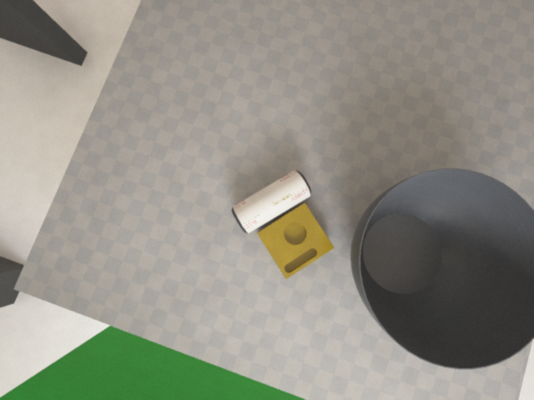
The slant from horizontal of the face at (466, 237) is 55°.
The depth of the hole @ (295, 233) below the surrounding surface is 9 millimeters.
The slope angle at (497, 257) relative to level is 69°.
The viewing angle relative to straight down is 5°.
